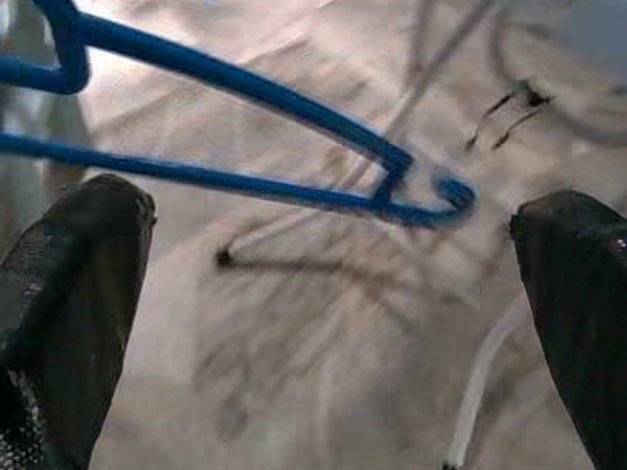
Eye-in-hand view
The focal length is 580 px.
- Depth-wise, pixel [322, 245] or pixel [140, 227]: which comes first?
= pixel [140, 227]
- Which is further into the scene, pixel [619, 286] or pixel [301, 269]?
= pixel [301, 269]
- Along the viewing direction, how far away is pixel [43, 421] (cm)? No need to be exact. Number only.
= 6
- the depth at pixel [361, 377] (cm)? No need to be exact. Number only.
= 93
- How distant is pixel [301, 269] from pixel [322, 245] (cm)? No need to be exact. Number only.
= 7
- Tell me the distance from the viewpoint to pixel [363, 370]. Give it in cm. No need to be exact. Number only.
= 94
